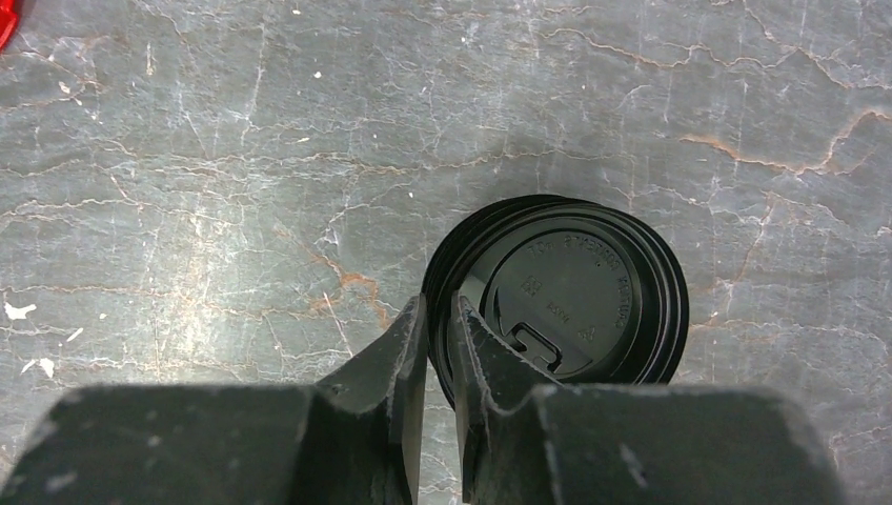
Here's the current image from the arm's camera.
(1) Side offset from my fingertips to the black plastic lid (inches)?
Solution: right by 1.9
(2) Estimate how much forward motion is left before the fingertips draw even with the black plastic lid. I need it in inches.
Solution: 0.9
